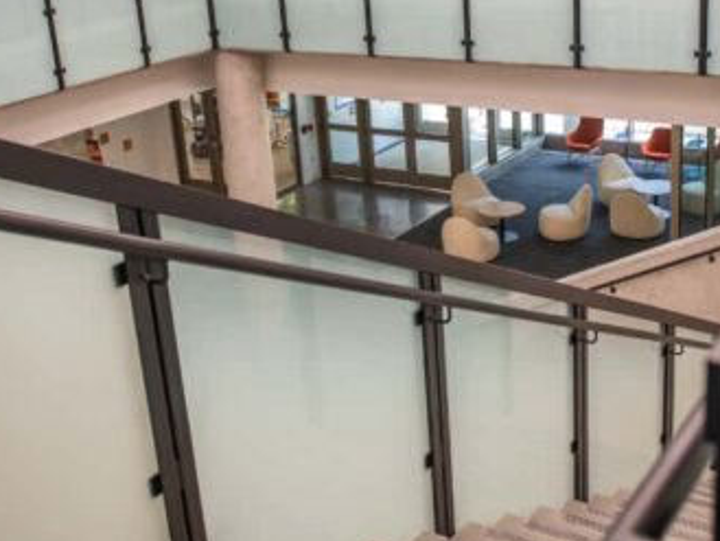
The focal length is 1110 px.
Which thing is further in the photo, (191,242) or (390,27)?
(390,27)

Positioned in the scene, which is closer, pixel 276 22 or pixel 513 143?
pixel 276 22

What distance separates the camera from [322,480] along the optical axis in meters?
3.85

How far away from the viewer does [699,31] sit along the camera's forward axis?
9441mm

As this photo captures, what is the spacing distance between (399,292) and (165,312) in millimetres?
1117

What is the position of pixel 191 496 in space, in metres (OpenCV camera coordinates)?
(-0.45, 0.61, 3.05)

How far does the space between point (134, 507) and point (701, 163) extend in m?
14.2

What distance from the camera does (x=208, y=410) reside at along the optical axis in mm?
3136

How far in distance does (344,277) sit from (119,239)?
102cm

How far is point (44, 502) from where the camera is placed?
2.64 meters

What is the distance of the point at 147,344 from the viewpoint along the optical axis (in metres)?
2.84

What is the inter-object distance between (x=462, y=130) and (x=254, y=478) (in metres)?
14.5

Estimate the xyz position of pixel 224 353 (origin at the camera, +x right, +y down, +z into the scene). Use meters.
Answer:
(-0.38, 0.23, 3.19)

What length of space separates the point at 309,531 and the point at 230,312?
0.97m

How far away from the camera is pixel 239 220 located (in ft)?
9.34

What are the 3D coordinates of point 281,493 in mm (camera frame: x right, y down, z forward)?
(-247, 702, 3556)

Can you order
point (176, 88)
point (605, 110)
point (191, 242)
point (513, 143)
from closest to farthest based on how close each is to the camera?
point (191, 242) < point (605, 110) < point (176, 88) < point (513, 143)

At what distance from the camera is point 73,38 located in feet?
36.1

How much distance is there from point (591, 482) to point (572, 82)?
5421 mm

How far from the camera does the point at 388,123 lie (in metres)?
18.3

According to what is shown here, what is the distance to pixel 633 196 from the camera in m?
15.2

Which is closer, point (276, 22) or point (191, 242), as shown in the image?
point (191, 242)

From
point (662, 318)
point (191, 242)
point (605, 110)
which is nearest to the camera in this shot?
point (191, 242)
